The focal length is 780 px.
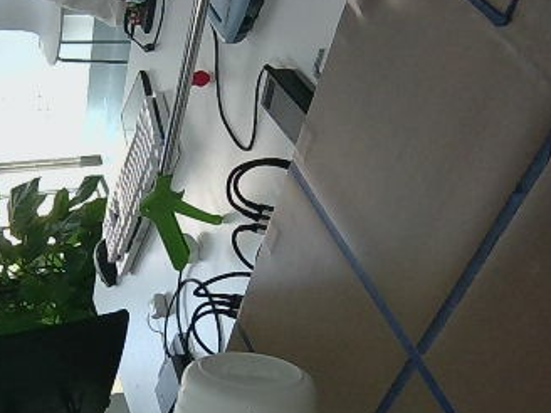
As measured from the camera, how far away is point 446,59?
1.839 ft

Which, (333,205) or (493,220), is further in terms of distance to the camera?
(333,205)

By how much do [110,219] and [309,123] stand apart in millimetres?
944

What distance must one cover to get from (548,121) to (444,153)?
0.307ft

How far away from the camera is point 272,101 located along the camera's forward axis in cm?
88.6

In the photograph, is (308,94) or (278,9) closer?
(308,94)

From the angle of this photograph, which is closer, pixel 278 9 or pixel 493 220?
pixel 493 220

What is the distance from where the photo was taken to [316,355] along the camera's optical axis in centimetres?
75.6

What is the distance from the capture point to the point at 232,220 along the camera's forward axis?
1.075 metres

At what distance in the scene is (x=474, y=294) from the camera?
0.557 metres

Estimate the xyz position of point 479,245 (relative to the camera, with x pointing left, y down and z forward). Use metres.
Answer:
(-0.137, 0.027, 0.548)

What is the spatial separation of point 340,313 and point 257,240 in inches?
10.05

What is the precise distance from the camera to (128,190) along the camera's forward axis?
1.404m

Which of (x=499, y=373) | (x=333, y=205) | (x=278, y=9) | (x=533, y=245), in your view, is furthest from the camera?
(x=278, y=9)

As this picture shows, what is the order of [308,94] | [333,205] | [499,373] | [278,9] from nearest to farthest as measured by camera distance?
1. [499,373]
2. [333,205]
3. [308,94]
4. [278,9]

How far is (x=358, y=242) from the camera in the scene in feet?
2.212

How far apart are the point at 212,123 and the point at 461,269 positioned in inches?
23.95

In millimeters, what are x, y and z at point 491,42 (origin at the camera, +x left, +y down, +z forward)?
(-135, -103, 524)

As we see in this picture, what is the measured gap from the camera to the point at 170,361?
1.301 meters

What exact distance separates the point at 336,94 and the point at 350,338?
0.700ft

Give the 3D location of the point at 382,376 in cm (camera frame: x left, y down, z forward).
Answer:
(-8.9, 14.3, 66.2)

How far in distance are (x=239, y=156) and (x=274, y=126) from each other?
0.361 feet

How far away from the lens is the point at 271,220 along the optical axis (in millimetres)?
810
